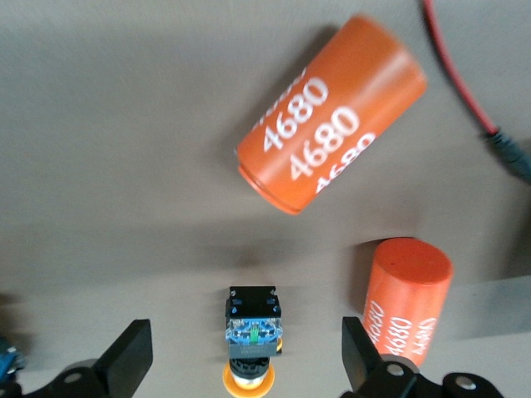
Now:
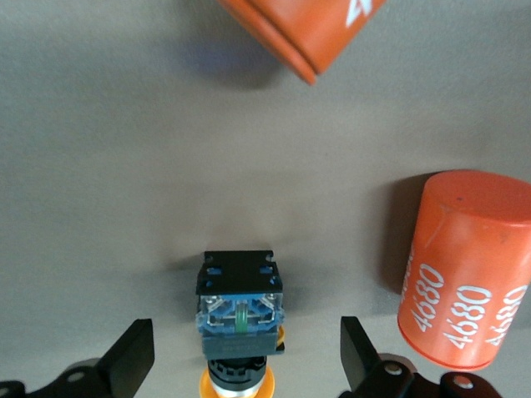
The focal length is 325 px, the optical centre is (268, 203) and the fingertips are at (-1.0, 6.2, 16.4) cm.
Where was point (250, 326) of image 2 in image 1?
[259, 338]
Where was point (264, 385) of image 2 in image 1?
[267, 376]
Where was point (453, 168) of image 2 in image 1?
[397, 236]
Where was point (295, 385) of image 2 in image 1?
[289, 378]
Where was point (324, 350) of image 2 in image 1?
[310, 353]
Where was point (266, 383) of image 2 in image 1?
[269, 374]
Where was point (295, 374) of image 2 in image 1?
[289, 369]
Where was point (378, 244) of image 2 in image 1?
[347, 283]
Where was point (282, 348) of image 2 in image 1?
[280, 352]
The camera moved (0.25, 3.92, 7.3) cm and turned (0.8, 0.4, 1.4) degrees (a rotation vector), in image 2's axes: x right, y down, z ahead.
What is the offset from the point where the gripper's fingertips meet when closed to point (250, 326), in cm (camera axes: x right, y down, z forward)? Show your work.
In image 1: (259, 338)
Lens distortion: small
With the camera's turn undone = (259, 338) rotated by (-0.8, -0.4, -1.4) degrees = (260, 344)
Disparity in y = 344 - 326 = 18 px
Pixels from centre = 344 - 203 = 141 px
Depth = (focal length × move down - pixels from centre × move ahead) / disparity = (325 × 3.92 - 141 × 7.3) / 18 = (1274 - 1029.3) / 18 = 244.7 / 18 = 13.6 cm
Right of the camera = (x - centre x) × depth / focal length = (250 - 268) × 13.6 / 325 = -0.8 cm
Down from the camera = (y - centre y) × depth / focal length = (326 - 203) × 13.6 / 325 = 5.1 cm
From the fingertips = (right, down, depth) - fingertips = (-0.8, 5.1, 13.6) - (-1.0, 6.2, 16.4) = (0.2, -1.1, -2.8) cm
Would closing now pinch that exact spot? maybe
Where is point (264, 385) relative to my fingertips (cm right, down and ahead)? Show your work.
In image 1: (267, 376)
Lens distortion: small
With the camera's turn undone = (267, 376) rotated by (-0.8, -0.4, -1.4) degrees = (269, 382)
Disparity in x = 269 - 264 = 5 px, too small to triangulate
Depth by eye ≈ 16.6 cm
Right of the camera = (x - centre x) × depth / focal length = (264 - 268) × 16.6 / 325 = -0.2 cm
Down from the camera = (y - centre y) × depth / focal length = (385 - 203) × 16.6 / 325 = 9.3 cm
From the fingertips = (right, down, depth) - fingertips = (-0.2, 9.3, 16.6) - (-1.0, 6.2, 16.4) = (0.8, 3.1, 0.2) cm
Would closing now pinch that exact spot? no
